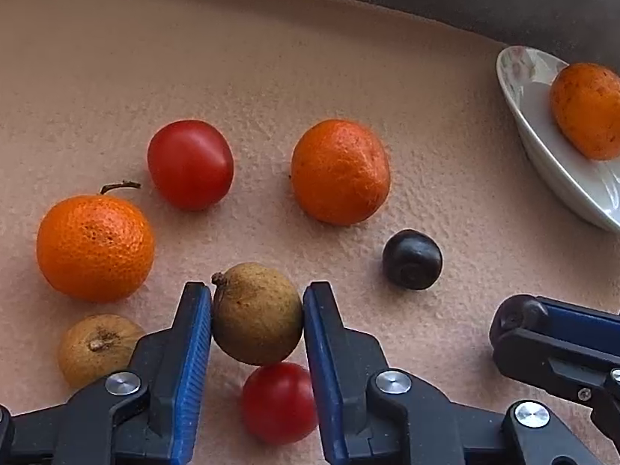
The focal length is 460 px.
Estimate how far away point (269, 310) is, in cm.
11.4
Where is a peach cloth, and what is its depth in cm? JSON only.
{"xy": [4, 70], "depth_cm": 18.8}
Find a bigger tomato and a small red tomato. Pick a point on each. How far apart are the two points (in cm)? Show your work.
Bigger tomato: at (189, 165), depth ≈ 15.7 cm
Small red tomato: at (278, 402), depth ≈ 11.5 cm
Difference in the image plane ≈ 7.2 cm
Depth difference = 15.7 - 11.5 = 4.2 cm
Straight-line distance = sqrt(difference in the image plane^2 + depth difference^2) = sqrt(7.2^2 + 4.2^2) = 8.3 cm
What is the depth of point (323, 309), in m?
0.106
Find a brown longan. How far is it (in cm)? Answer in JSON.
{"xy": [256, 313], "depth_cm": 11.4}
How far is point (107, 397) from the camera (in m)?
0.075
